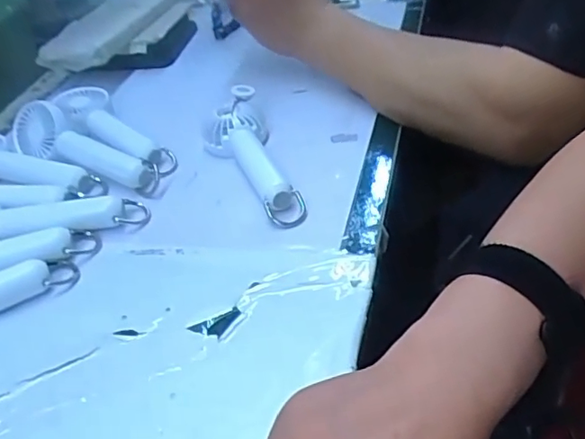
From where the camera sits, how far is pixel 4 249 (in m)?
0.414

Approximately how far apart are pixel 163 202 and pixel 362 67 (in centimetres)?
20.6

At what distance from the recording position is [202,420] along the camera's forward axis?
1.006 ft

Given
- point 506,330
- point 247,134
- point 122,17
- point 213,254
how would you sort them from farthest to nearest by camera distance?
point 122,17 > point 247,134 > point 213,254 > point 506,330

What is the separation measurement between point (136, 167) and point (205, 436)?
24.9cm

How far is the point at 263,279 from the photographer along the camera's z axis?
1.252 ft

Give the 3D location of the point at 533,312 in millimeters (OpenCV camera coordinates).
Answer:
(108, 42, 254)

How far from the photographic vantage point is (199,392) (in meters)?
0.321

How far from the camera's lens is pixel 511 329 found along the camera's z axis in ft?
0.818

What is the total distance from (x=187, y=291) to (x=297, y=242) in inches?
3.29

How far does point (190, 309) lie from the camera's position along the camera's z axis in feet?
1.211

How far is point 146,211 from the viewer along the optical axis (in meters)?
0.456

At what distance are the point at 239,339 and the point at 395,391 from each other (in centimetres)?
13.3

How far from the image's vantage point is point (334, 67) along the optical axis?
547 millimetres

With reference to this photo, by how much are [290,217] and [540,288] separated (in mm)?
198

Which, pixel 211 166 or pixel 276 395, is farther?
pixel 211 166

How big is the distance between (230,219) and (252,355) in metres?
0.128

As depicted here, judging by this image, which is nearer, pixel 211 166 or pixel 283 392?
pixel 283 392

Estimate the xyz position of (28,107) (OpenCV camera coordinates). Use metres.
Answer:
(-0.237, -0.100, 0.509)

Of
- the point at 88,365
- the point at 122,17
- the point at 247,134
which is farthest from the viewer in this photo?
the point at 122,17

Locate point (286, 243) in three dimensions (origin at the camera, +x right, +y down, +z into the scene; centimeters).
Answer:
(-0.4, 1.7, 40.4)

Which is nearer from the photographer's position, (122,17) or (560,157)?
(560,157)

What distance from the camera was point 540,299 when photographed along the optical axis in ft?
0.875
